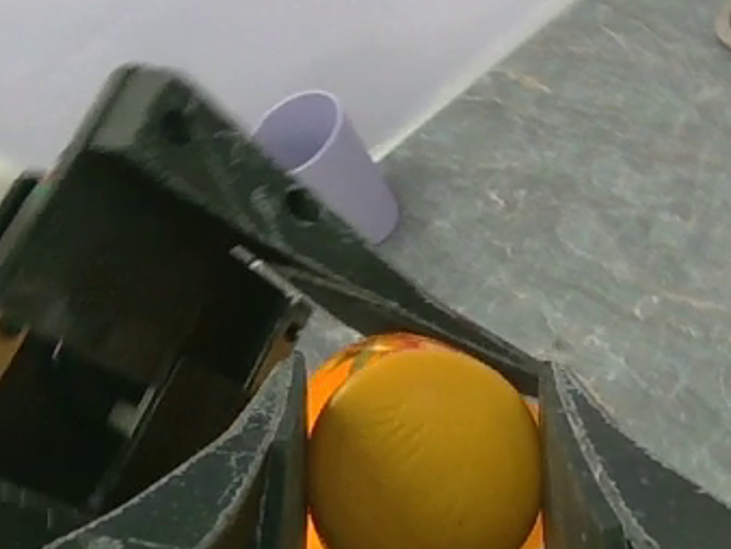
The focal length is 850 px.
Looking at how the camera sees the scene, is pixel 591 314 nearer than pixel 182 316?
No

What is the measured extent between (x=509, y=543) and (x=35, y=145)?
68.6cm

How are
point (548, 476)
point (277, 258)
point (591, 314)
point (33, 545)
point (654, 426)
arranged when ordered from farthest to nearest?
point (591, 314) > point (654, 426) > point (277, 258) > point (33, 545) > point (548, 476)

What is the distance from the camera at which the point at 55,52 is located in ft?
2.267

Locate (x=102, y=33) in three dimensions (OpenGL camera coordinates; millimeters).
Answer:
(-210, 194, -698)

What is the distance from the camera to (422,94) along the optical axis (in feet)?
2.834

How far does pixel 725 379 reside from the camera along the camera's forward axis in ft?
1.751

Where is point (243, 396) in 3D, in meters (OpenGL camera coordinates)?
(-0.032, -0.032, -0.229)

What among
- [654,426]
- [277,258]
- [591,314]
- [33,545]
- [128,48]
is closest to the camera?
[33,545]

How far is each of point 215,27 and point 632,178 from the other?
373mm

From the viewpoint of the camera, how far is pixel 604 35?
745 mm

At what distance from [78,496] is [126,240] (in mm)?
63

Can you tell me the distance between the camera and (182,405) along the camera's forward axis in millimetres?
215

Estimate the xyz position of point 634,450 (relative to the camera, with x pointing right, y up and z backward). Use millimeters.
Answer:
(33, -22, -101)

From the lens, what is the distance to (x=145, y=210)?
0.196 metres

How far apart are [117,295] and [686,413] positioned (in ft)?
1.439

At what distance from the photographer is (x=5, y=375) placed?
192mm

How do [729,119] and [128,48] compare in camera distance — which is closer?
[729,119]

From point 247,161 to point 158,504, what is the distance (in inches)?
4.41

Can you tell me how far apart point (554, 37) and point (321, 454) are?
71.9 cm

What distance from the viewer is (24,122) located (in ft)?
2.345

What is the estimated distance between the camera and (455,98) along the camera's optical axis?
0.799 m
